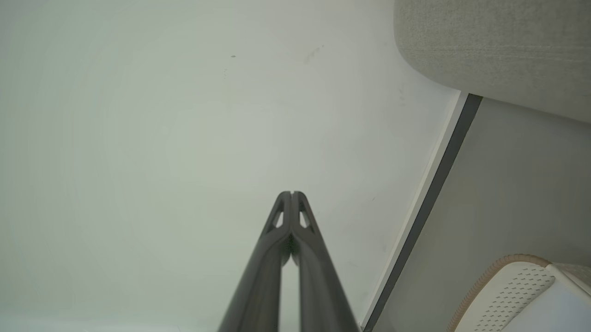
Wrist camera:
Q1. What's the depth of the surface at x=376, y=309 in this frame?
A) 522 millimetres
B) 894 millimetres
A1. B)

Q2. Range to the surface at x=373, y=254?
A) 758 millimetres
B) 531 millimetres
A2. A)

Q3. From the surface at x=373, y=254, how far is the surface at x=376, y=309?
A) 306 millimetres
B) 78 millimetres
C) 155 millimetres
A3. A)

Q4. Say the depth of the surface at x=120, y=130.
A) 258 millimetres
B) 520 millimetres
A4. B)

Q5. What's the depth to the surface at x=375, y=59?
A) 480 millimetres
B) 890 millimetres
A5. A)

